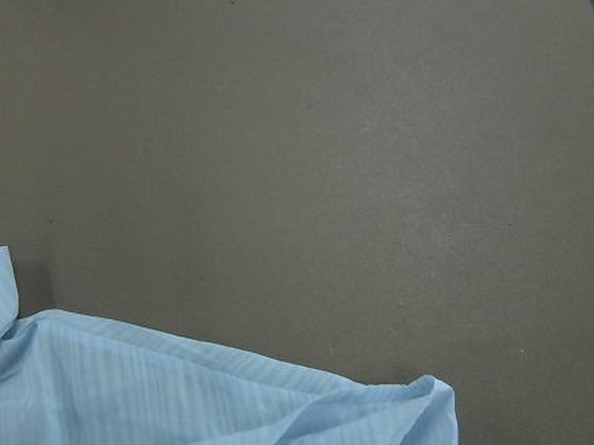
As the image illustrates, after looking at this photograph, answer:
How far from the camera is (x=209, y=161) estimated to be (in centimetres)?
34.1

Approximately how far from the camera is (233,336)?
29.2 cm

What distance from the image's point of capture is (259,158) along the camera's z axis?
0.339 m

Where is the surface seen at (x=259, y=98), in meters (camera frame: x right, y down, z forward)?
(-0.022, -0.071, 0.359)

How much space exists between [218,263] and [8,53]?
0.206m

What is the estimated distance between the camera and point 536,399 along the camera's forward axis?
263 millimetres

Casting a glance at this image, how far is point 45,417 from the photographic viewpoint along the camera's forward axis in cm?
28.0

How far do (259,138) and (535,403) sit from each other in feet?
0.630

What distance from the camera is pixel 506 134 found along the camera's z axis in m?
0.329

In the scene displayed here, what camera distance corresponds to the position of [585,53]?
35.0 cm

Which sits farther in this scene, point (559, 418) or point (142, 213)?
point (142, 213)

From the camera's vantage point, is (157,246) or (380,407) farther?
(157,246)

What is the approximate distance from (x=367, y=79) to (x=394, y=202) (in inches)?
3.26

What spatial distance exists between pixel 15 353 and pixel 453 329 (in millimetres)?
204

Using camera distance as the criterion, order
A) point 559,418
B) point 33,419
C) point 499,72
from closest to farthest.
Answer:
point 559,418 < point 33,419 < point 499,72

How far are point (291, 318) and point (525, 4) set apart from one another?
0.237 m

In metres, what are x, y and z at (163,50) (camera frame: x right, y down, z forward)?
(-0.081, -0.104, 0.384)

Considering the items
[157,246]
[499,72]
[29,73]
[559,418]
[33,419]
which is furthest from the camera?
[29,73]

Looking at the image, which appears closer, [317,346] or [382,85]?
[317,346]

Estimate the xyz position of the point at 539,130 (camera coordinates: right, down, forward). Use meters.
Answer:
(0.128, -0.049, 0.328)

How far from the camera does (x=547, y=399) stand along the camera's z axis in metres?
0.263

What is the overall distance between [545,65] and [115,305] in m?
0.265

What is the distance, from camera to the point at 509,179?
31.6 cm
